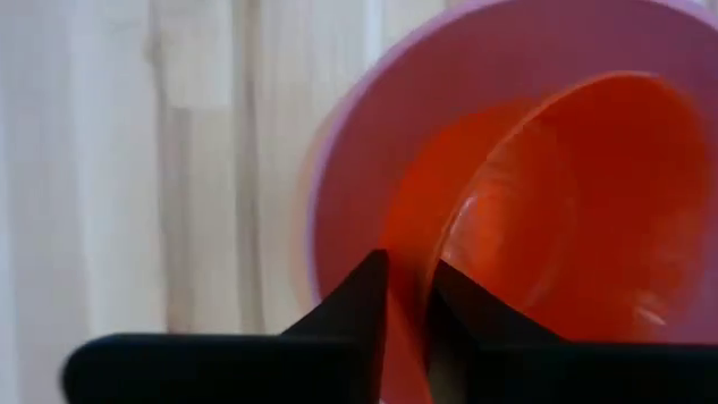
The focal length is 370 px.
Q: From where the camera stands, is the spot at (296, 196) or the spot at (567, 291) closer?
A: the spot at (567, 291)
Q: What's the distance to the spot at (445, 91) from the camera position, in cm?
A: about 13.9cm
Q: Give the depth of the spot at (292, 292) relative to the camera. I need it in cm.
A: about 22.4cm
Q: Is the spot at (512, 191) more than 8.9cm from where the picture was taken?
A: yep
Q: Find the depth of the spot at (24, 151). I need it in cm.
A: about 21.1cm
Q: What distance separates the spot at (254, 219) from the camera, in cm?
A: about 22.0cm
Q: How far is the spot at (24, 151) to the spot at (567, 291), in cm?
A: about 29.4cm
